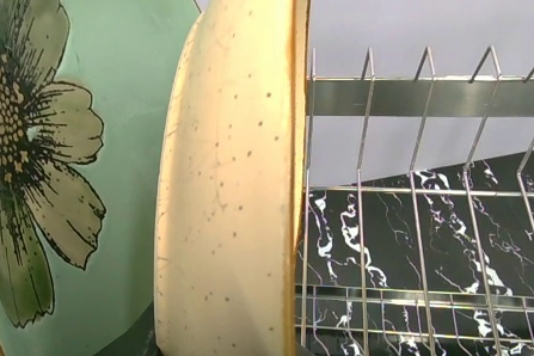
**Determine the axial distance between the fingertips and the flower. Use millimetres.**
18 millimetres

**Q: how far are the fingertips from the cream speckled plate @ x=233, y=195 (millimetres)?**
76 millimetres

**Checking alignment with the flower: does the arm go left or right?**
left

